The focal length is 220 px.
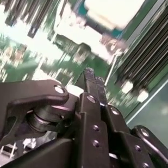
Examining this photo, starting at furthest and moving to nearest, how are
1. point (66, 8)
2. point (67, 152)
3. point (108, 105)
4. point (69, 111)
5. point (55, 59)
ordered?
1. point (55, 59)
2. point (66, 8)
3. point (108, 105)
4. point (69, 111)
5. point (67, 152)

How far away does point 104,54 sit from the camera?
214 millimetres

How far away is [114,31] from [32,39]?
0.250 feet

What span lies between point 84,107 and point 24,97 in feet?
0.101

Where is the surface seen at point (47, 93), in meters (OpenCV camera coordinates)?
(-0.018, 0.005, 0.104)

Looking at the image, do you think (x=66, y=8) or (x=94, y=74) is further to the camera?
(x=94, y=74)

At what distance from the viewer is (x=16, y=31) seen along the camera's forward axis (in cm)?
20.1

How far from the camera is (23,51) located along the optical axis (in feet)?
0.694

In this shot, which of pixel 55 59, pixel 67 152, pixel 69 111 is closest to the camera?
pixel 67 152

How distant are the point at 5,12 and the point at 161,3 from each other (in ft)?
0.439

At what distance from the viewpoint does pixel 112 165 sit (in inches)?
3.42

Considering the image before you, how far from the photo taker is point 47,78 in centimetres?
22.7

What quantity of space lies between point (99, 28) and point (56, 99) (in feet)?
0.367

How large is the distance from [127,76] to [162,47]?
0.043 meters

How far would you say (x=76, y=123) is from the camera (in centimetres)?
9.8

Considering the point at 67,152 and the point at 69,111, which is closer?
the point at 67,152

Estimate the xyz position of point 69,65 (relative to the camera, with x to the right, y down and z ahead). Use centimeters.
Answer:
(-1.4, -1.8, 22.1)

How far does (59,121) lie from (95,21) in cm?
11.6

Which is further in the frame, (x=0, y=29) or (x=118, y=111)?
(x=0, y=29)

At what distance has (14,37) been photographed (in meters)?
0.204

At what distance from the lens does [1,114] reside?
7.6 cm

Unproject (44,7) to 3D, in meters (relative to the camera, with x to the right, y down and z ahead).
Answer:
(-0.035, -0.066, 0.191)

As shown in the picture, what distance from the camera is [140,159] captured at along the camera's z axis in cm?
8.6
